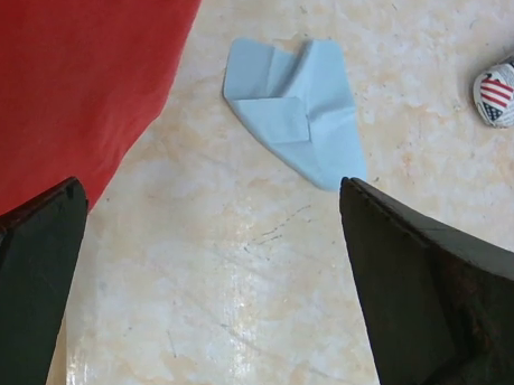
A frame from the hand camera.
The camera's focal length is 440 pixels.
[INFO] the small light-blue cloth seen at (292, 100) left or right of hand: right
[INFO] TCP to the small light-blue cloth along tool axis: 7 in
